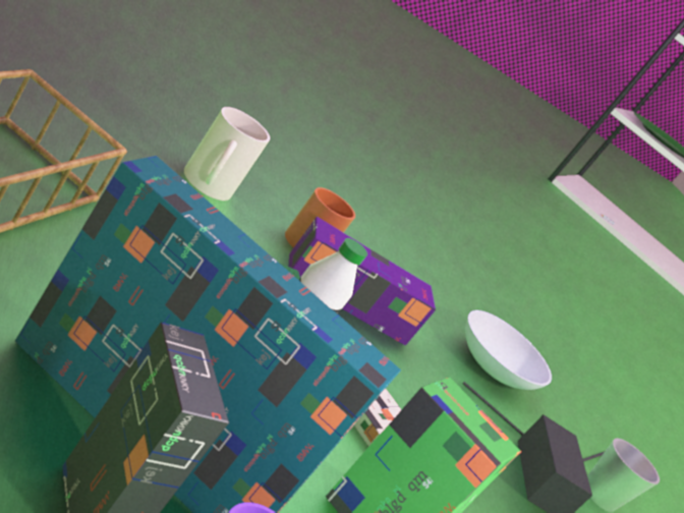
Where along the depth axis is the cup located at (619, 477), counting from the camera? Give it in m. Leave out the unit.
1.25
Find the depth of the box located at (374, 285). Give it in m. Leave out the unit.
1.26
hey which is further back, the surface at (253, 426) or the surface at (283, 61)
surface at (283, 61)
How far off is the cup located at (619, 477) from the box located at (374, 285)? Give it in m. Leave out the unit.
0.42
Give me the depth of the surface at (498, 367). Give it in m. Leave out the unit.
1.35
Tell me the distance between the camera and the surface at (290, 204). Give it in m. Leave out the unit.
1.46
